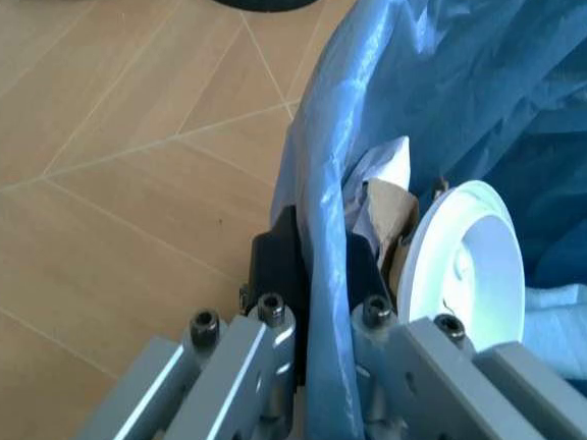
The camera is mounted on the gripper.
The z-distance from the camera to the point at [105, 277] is forty-two centimetres.
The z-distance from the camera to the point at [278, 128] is fifty-nine centimetres.
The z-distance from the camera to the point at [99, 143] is fifty-one centimetres.
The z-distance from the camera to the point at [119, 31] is sixty-three centimetres.
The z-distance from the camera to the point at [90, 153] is fifty centimetres.
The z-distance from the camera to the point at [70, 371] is thirty-seven centimetres.
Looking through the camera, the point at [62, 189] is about forty-seven centimetres away.
